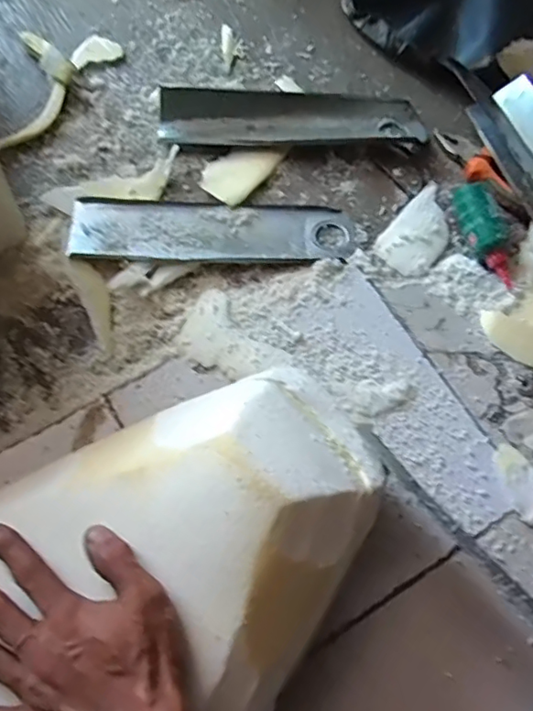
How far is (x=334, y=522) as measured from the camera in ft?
1.293

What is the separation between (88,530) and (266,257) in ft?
1.098

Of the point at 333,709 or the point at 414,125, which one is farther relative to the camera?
the point at 414,125

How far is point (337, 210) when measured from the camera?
62.7 centimetres

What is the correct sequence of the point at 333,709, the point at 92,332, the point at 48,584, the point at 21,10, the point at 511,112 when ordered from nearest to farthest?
the point at 48,584 → the point at 333,709 → the point at 92,332 → the point at 511,112 → the point at 21,10

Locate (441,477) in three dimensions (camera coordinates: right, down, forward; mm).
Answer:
(164, 115, 521)

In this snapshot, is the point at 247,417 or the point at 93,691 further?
the point at 247,417

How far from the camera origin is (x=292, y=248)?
61.0cm

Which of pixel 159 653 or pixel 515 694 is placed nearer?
pixel 159 653

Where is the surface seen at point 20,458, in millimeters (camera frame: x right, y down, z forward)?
(-231, 97, 522)

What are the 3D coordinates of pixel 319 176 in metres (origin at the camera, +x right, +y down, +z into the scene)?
(0.061, -0.207, 0.642)

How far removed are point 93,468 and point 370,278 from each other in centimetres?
34.4

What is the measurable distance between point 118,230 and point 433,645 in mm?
503

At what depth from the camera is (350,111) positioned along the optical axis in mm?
665

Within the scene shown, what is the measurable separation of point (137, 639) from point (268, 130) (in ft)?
1.817

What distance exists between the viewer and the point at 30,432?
1.752 ft

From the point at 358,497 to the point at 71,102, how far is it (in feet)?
1.865

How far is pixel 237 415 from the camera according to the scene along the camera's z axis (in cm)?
40.0

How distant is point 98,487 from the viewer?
38.9cm

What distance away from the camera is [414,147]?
2.138 feet

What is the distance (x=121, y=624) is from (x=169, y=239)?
1.278 ft

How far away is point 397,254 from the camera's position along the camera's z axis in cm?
60.9

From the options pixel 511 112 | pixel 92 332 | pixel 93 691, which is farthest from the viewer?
pixel 511 112
